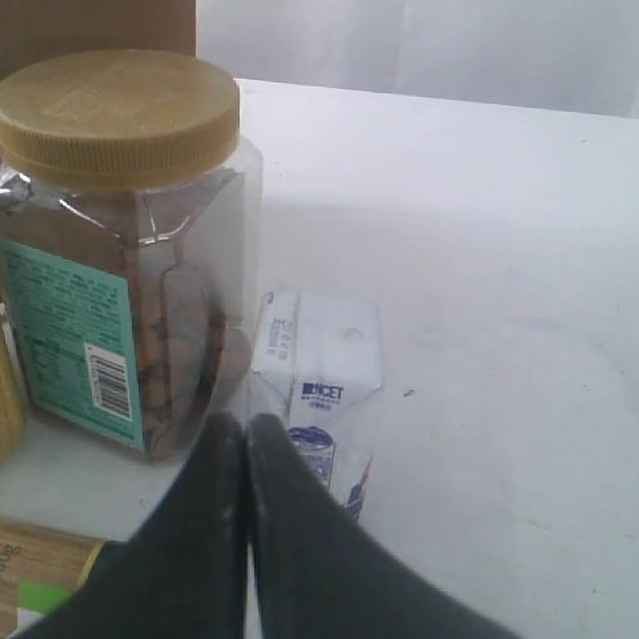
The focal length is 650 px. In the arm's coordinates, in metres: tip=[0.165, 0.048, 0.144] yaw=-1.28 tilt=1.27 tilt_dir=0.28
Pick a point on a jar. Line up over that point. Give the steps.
Jar: pixel (121, 183)
Going straight down, the gripper lands: below the image
Gap right in the image ≈ -0.038 m
Gap up in the image ≈ 0.131 m
Image right, in the arm's axes = (cos(yaw), sin(yaw)) = (cos(-1.28), sin(-1.28)) = (0.287, -0.958)
Image up, in the arm's axes = (-sin(yaw), cos(yaw)) = (0.958, 0.287)
Move = gap right * image right + gap up * image up = -0.038 * (0.287, -0.958) + 0.131 * (0.958, 0.287) = (0.115, 0.074) m
Target = tip + move = (0.165, 0.048) + (0.115, 0.074) = (0.280, 0.122) m
Distance to move = sqrt(0.115^2 + 0.074^2) = 0.137 m
Lined up before moving (within 0.02 m)? 0.137 >= 0.02, so no
